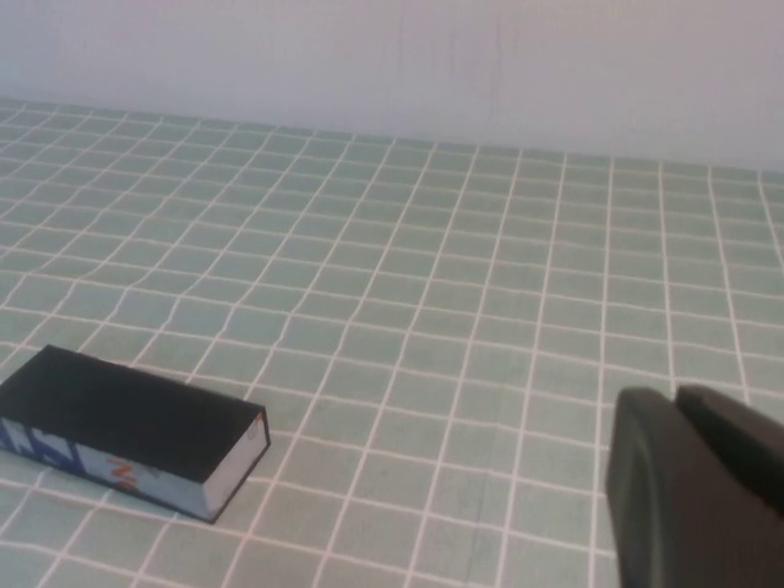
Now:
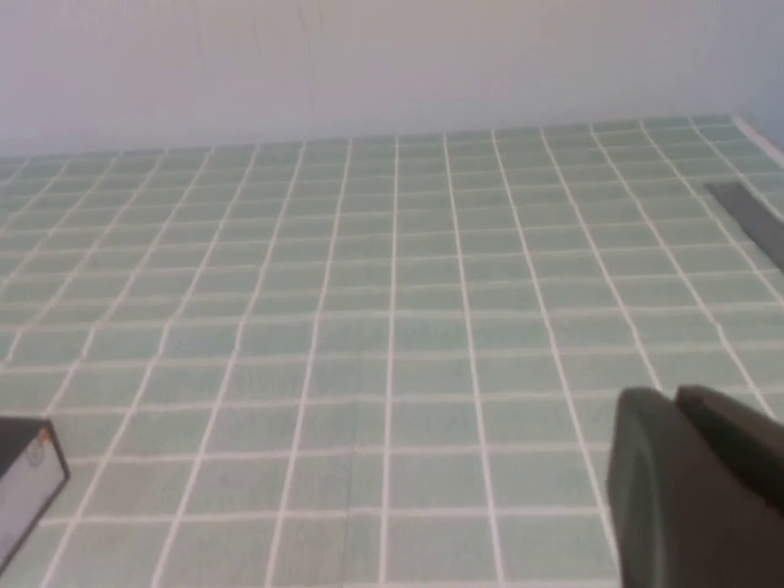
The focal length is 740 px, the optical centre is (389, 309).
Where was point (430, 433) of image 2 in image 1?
[552, 471]
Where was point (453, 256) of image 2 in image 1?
[598, 302]
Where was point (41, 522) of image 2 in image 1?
[249, 478]
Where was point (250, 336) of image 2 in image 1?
[413, 347]
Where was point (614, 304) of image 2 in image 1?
[738, 380]
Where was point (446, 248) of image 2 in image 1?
[593, 291]
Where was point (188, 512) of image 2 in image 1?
[355, 494]
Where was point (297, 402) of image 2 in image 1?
[445, 418]
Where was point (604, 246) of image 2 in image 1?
[742, 317]
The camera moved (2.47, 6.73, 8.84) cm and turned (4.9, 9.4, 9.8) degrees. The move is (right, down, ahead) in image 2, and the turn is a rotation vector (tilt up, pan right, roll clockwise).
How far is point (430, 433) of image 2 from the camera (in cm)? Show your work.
Same point in image 1: (552, 471)
Lens distortion: small
With the camera's turn undone = (552, 471) rotated by (-4.9, -9.4, -9.8) degrees = (461, 514)
Parallax in y = 514 - 433 = 81 px
Pixels from centre = 514 - 309 = 205 px
Depth = (focal length · move down - pixels from centre · move ahead) / parallax = (740 · 6.73 - 205 · 8.84) / 81 = (4980.2 - 1812.2) / 81 = 3168 / 81 = 39.1 cm
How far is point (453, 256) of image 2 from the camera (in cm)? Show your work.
Same point in image 1: (598, 302)
Lens distortion: small
With the camera's turn undone = (598, 302) rotated by (-4.9, -9.4, -9.8) degrees = (474, 340)
Parallax in y = 340 - 256 = 84 px
Pixels from centre = 340 - 309 = 31 px
Depth = (focal length · move down - pixels from centre · move ahead) / parallax = (740 · 6.73 - 31 · 8.84) / 84 = (4980.2 - 274.04) / 84 = 4706.16 / 84 = 56.0 cm
